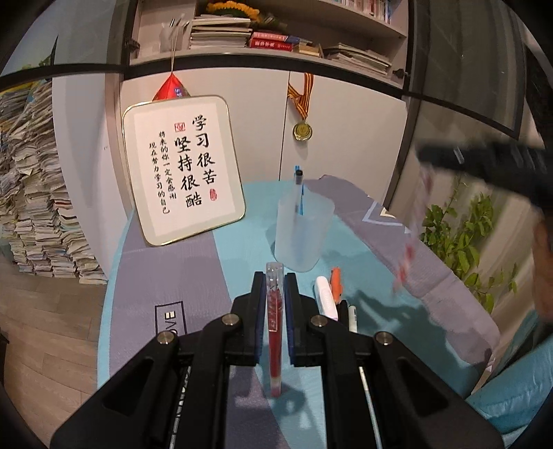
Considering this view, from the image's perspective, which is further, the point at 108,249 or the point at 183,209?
the point at 108,249

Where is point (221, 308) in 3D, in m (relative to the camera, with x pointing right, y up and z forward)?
(-0.069, -0.102, 0.239)

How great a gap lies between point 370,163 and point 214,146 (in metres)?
0.676

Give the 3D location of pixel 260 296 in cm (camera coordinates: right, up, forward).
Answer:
(-0.8, -3.4, 9.8)

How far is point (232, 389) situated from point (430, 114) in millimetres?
1068

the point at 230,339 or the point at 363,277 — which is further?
the point at 363,277

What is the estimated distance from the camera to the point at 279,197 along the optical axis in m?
0.483

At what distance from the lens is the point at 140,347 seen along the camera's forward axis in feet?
0.566

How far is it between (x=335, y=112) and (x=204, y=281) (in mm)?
658

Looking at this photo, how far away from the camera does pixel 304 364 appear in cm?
6.8

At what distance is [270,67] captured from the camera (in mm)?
513

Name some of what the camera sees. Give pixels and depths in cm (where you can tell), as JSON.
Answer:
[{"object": "black-capped pen", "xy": [298, 188]}, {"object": "round table", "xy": [172, 276], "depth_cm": 26.7}, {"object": "green plant", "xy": [459, 235], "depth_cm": 53.9}, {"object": "red pen", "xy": [274, 321]}, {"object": "orange pen", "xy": [336, 278], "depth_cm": 28.3}, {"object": "translucent pen cup", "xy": [302, 233], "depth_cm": 26.3}]

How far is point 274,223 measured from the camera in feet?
1.296

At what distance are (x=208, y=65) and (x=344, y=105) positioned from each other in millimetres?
460

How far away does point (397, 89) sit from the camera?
0.642m

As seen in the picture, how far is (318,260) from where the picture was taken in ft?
1.073

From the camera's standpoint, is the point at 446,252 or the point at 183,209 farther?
the point at 446,252

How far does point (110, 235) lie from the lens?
59.2 centimetres
